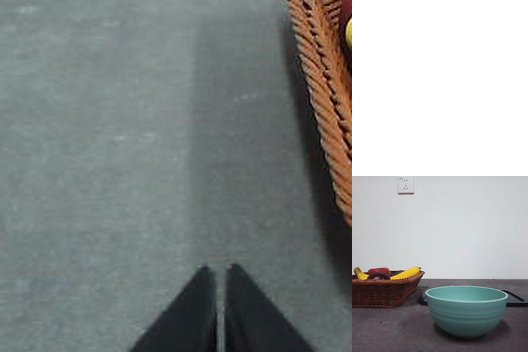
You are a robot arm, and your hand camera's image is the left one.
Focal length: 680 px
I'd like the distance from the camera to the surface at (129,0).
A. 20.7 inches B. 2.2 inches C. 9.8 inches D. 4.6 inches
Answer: A
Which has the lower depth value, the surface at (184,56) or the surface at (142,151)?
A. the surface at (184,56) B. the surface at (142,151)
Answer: B
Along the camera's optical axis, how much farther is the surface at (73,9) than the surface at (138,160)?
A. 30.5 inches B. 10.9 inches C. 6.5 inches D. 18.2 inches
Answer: C
